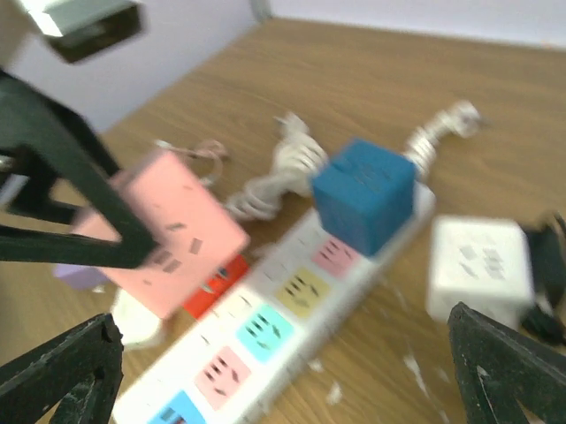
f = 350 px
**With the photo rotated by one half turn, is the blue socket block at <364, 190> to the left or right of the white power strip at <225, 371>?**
Left

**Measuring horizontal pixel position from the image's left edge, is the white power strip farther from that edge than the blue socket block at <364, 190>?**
No

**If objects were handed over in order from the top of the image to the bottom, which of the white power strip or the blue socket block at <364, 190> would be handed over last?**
The white power strip

